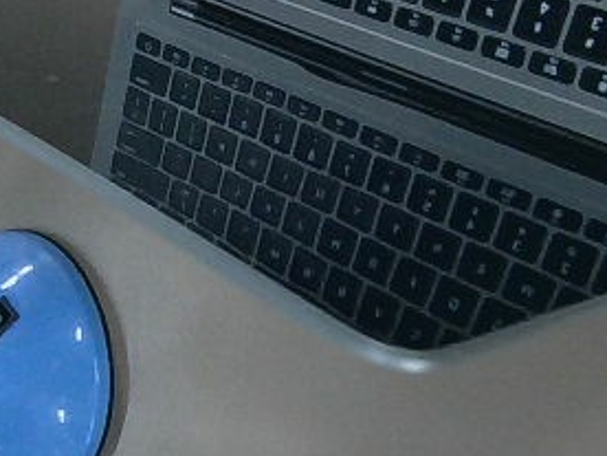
Of the surface at column 588, row 397 and the surface at column 284, row 250, which has the smaller depth?
A: the surface at column 284, row 250
B: the surface at column 588, row 397
Answer: A
Camera distance of the surface at column 528, row 53?
A: 13 in
B: 9 in
Answer: A
Determine whether the surface at column 383, row 252 is positioned farther from the camera than the surface at column 493, row 102.
A: No
B: Yes
Answer: A
How far back from the lens is the surface at column 267, row 153?
A: 2 in
B: 4 in
C: 9 in
D: 1 in
Answer: C
Distance between the surface at column 588, row 397 and the surface at column 284, row 250 please
A: 8 in
B: 17 in
C: 12 in
Answer: A
